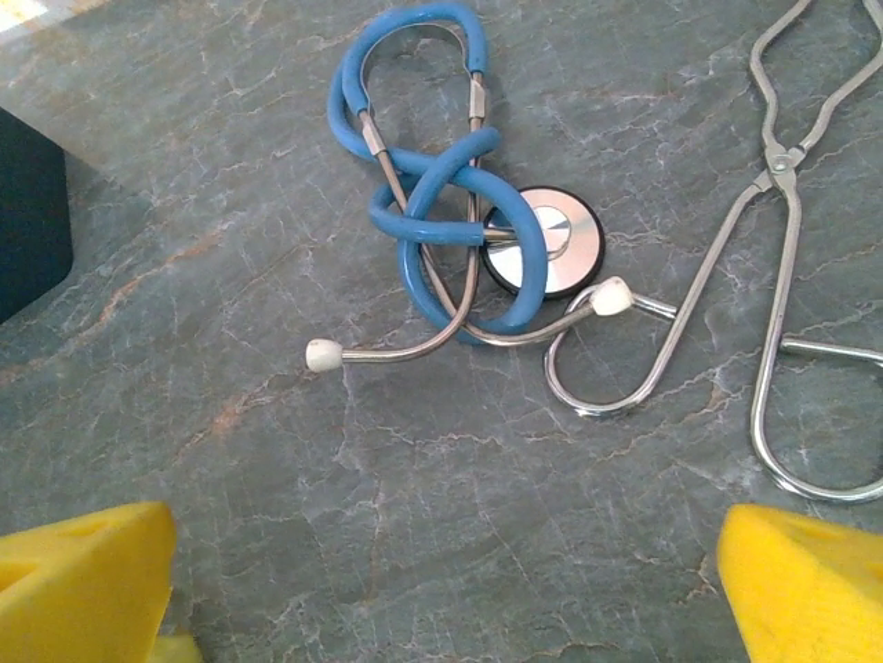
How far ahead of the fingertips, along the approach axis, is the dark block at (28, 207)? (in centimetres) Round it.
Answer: 24
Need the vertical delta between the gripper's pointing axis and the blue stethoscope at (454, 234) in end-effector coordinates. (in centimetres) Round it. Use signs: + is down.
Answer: -2
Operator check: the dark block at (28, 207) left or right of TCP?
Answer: left
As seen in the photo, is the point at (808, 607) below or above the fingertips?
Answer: below
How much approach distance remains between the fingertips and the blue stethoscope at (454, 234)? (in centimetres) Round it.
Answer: 12
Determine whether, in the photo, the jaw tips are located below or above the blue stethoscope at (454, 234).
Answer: below
